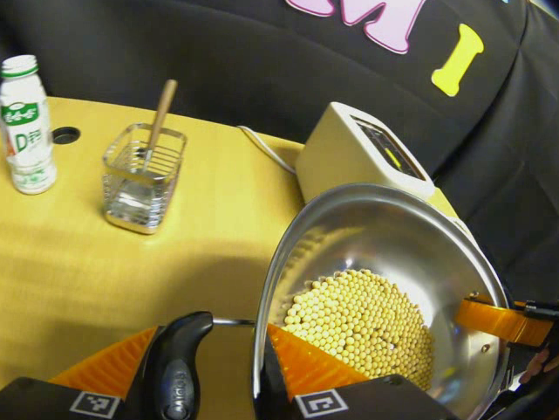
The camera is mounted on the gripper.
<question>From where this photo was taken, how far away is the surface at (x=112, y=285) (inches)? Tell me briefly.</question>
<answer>The distance between the lens and the surface at (x=112, y=285) is 10 in.</answer>
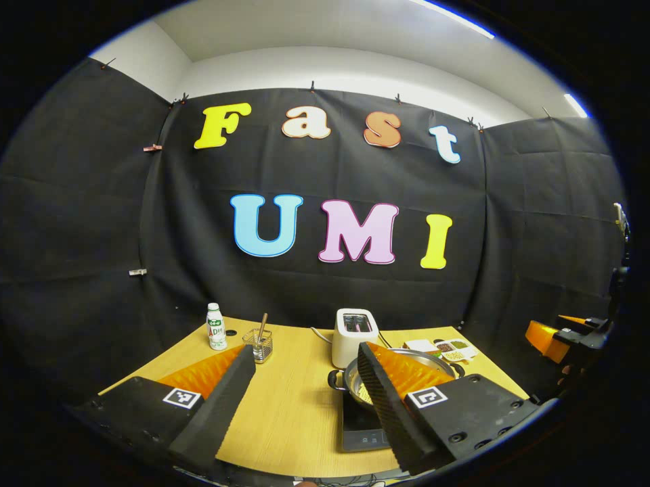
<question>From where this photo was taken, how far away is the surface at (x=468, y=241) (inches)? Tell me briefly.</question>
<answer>The distance between the lens and the surface at (x=468, y=241) is 40 in.</answer>
